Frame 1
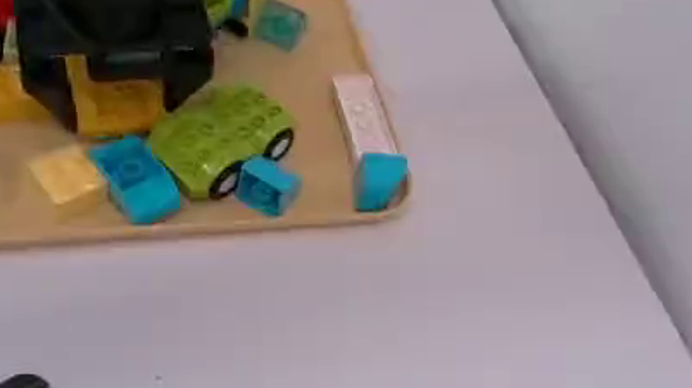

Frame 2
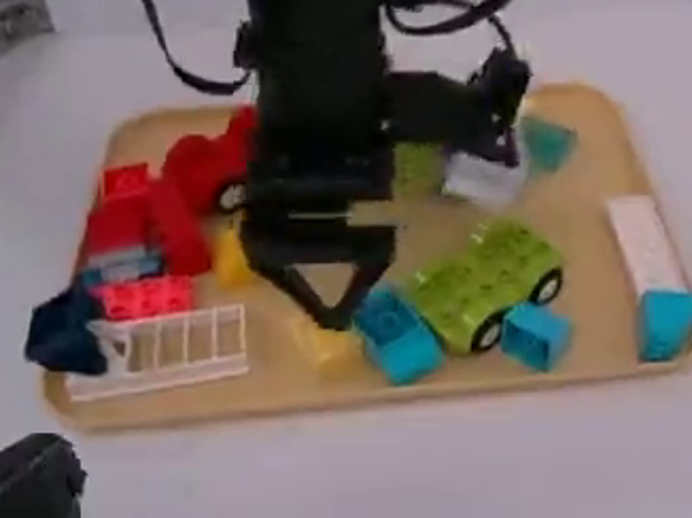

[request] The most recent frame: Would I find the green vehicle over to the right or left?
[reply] right
